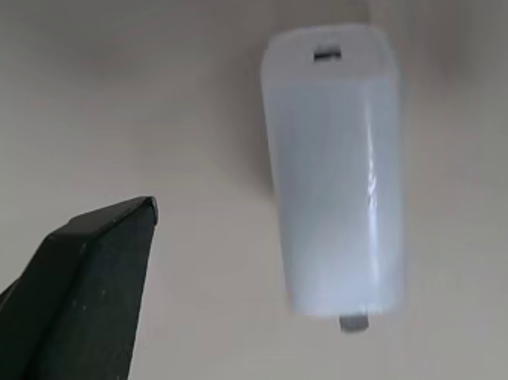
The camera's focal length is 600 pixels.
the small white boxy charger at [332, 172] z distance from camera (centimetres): 10.1
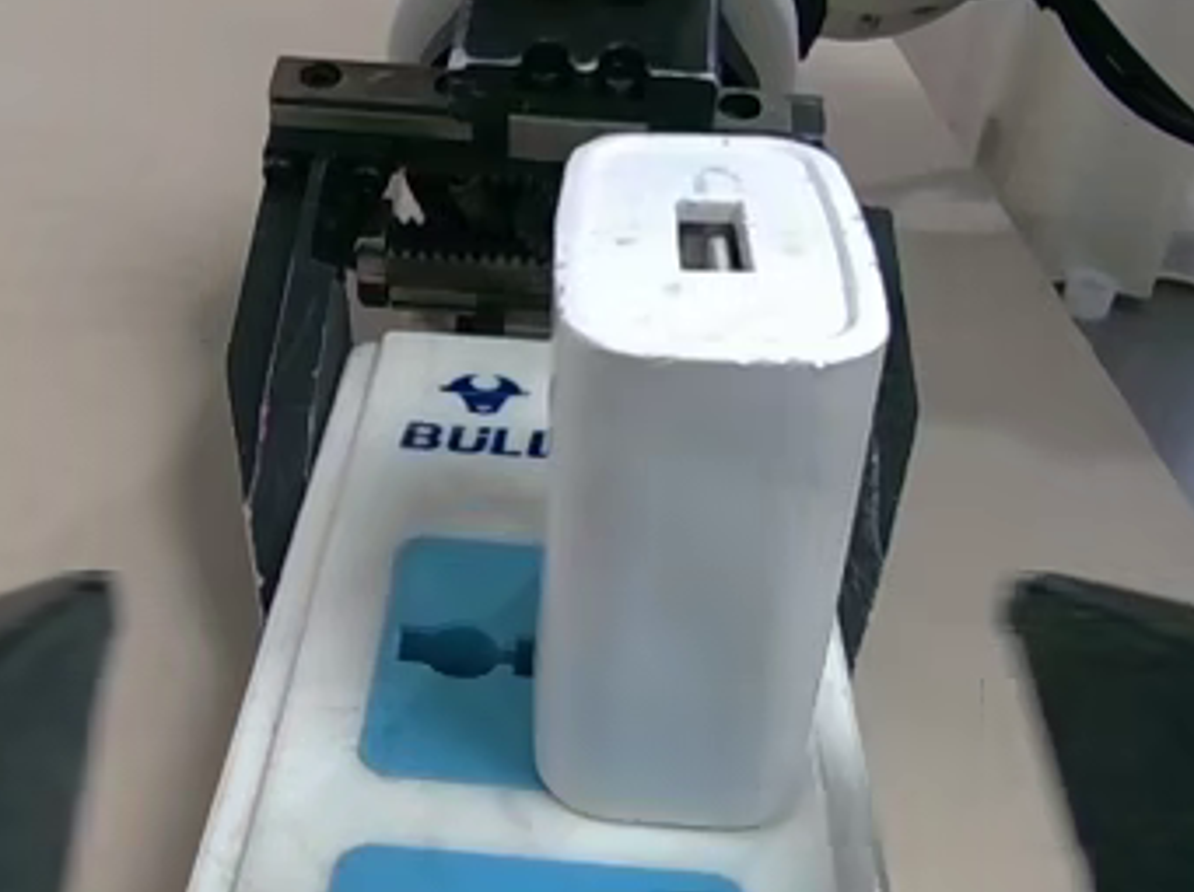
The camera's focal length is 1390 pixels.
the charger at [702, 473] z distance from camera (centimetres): 10.1
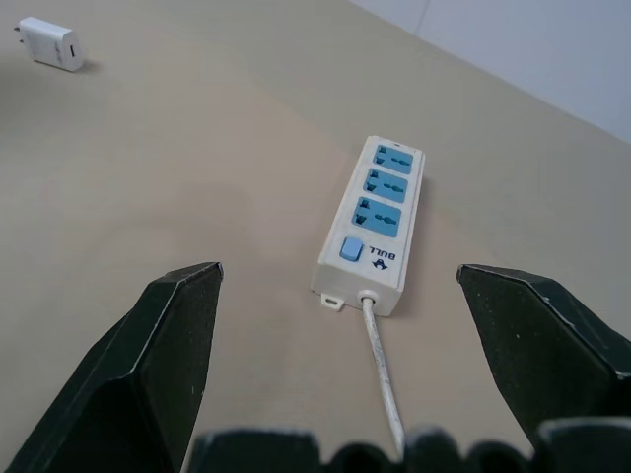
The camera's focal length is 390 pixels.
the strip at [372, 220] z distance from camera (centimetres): 27.0
